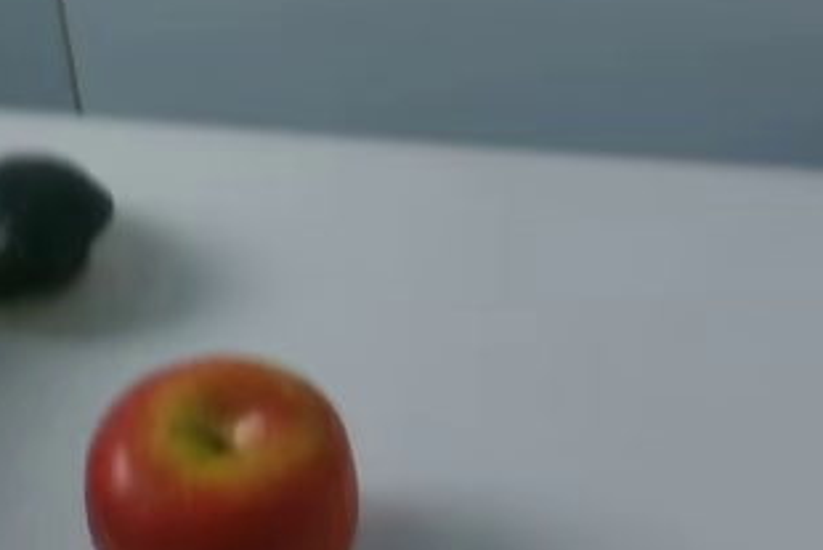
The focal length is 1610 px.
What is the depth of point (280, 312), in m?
0.599
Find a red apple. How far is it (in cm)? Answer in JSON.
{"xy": [221, 495], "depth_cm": 44.6}
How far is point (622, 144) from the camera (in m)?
0.896
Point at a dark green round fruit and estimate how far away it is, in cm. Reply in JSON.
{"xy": [22, 229], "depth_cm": 59.0}
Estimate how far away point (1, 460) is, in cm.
53.4
